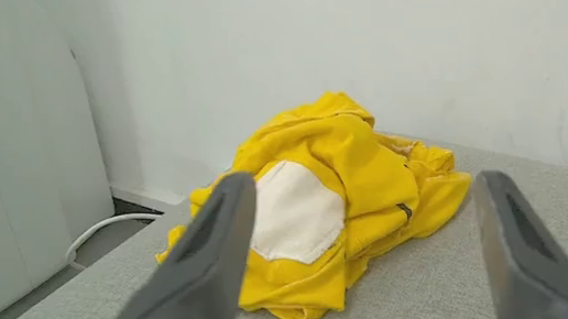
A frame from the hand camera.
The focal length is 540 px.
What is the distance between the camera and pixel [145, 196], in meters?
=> Measured from the camera, pixel [145, 196] is 1.140 meters away.
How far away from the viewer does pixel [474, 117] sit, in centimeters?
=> In camera coordinates, pixel [474, 117] has a depth of 66.5 centimeters.
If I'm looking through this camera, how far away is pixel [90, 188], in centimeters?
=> From where the picture was taken, pixel [90, 188] is about 112.4 centimeters away.
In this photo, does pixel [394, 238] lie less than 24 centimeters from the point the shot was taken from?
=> no
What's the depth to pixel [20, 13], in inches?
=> Pixel [20, 13] appears at a camera distance of 34.6 inches.
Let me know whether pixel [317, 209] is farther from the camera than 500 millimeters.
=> no
